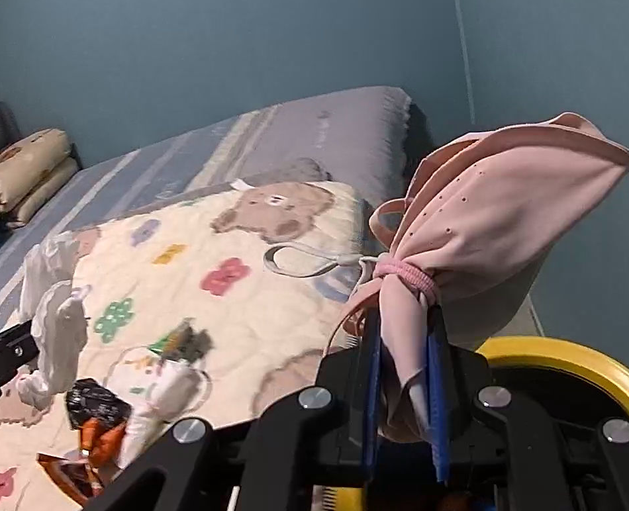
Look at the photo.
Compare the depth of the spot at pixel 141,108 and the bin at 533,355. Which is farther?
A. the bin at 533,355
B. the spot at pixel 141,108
B. the spot at pixel 141,108
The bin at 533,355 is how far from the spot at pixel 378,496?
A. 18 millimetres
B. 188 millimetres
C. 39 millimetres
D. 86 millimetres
B. 188 millimetres
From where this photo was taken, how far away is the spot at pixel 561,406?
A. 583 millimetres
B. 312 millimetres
B. 312 millimetres
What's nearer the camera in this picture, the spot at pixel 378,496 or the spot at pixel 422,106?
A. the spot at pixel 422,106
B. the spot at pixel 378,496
B. the spot at pixel 378,496
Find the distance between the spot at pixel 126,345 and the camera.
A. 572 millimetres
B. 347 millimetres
A. 572 millimetres
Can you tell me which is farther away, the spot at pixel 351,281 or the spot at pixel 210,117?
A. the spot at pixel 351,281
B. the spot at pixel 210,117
B. the spot at pixel 210,117
